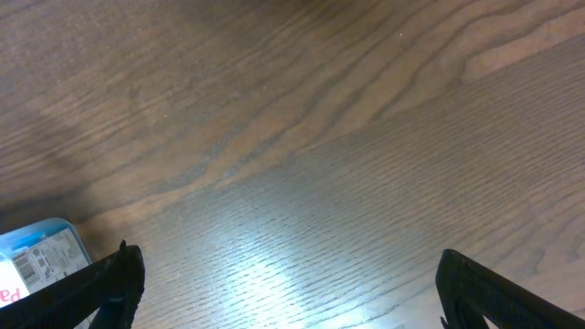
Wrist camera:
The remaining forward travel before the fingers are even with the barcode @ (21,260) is 9 cm.
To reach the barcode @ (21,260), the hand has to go left.
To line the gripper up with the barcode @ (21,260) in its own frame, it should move 19 cm to the left and 8 cm down.
